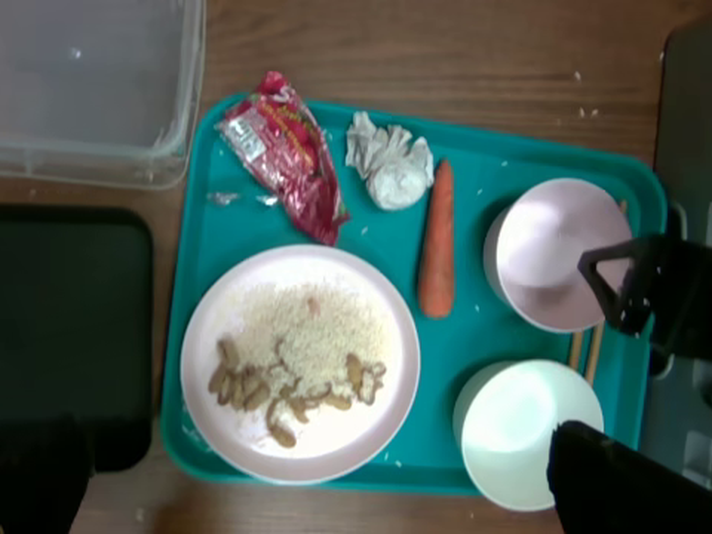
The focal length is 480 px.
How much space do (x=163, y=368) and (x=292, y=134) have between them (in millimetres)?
207

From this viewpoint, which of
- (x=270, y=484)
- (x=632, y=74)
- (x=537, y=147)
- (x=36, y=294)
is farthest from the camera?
(x=632, y=74)

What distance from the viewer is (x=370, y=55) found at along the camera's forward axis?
0.402 meters

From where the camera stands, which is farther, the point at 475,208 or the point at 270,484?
the point at 475,208

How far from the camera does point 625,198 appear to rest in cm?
45.4

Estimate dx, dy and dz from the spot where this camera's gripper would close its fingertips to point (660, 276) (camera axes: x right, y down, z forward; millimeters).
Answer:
(194, -28, 213)

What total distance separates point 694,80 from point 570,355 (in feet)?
0.851

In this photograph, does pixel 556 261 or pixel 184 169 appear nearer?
pixel 184 169

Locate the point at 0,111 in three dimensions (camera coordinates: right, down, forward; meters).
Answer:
(-0.263, -0.115, 0.336)

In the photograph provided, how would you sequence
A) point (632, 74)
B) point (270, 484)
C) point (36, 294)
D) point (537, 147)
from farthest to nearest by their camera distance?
point (632, 74), point (537, 147), point (270, 484), point (36, 294)

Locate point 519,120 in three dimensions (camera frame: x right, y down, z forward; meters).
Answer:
(0.143, -0.128, 0.433)

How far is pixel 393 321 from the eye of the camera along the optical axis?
1.290 ft

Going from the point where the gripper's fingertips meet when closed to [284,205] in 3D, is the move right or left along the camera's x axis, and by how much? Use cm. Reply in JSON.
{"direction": "left", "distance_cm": 4.8}

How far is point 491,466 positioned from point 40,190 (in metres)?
0.413

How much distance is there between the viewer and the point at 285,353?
1.218ft

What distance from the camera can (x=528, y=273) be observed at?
0.422 meters

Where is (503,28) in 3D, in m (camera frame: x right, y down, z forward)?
(0.128, -0.208, 0.428)

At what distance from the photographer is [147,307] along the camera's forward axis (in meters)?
0.360

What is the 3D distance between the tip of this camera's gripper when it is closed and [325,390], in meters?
0.289

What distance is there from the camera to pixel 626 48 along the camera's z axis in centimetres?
45.5

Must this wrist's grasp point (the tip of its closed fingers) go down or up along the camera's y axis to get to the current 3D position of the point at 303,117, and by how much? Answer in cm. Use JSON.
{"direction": "up", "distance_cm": 14.5}

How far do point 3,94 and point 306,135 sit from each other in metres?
0.226

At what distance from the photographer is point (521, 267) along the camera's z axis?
0.421 m

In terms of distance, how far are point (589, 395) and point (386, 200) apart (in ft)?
0.733

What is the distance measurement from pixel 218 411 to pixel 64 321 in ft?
0.445

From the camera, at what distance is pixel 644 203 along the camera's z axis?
0.452 m

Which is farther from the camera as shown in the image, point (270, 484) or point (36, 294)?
point (270, 484)
